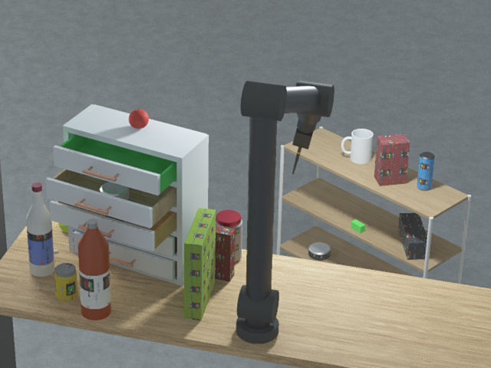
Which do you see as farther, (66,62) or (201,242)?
(66,62)

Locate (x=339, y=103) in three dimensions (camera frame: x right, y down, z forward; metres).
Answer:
(0.476, -0.406, 7.065)

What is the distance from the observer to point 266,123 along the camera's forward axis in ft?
11.898

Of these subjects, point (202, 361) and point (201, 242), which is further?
point (202, 361)

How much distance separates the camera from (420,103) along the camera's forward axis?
7084 millimetres

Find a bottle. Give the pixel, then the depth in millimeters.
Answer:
(94, 273), 3965 millimeters

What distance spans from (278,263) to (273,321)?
397mm

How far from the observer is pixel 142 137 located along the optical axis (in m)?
4.085

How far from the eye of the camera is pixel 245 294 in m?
3.935

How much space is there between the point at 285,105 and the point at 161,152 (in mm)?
510

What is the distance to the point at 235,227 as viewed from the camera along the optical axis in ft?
13.943

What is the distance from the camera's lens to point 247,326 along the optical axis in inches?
156.58

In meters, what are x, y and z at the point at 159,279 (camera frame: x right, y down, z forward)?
(-0.262, 0.290, 4.237)

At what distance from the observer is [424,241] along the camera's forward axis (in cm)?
497.6

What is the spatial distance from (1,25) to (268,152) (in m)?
4.446

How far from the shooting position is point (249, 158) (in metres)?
3.706

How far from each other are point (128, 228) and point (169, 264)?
8.63 inches

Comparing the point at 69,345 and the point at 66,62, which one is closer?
the point at 69,345

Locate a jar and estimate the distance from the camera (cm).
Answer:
[66,281], 408.6 cm
